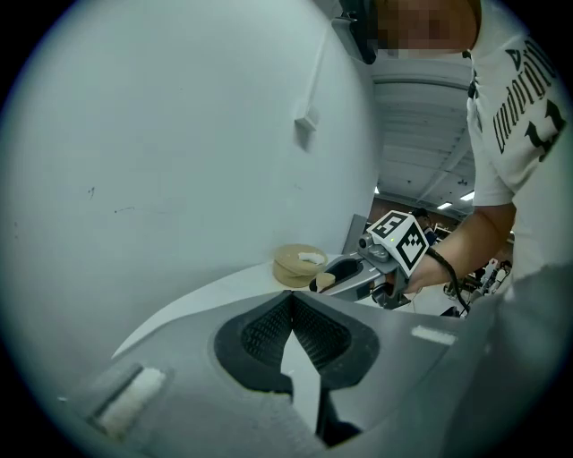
Does the surface at <361, 130> appear deeper in the image than the plain pale wall located at <178, 134>?
Answer: yes
Say the depth of the surface at <354, 201>. [centimetres]
Answer: 119.1
Looking at this photo, what's the depth of the surface at <258, 184> in centimetres?
Answer: 39.8
Report the depth value at the surface at <339, 154>. [centimetres]
Answer: 71.9
depth of the surface at <366, 147>
[centimetres]
Answer: 107.8
Check: the surface at <203, 270> nearer than 70 centimeters to camera?
Answer: yes
Is the surface at <274, 234> in excess of 21 centimeters from the lens?
Answer: yes
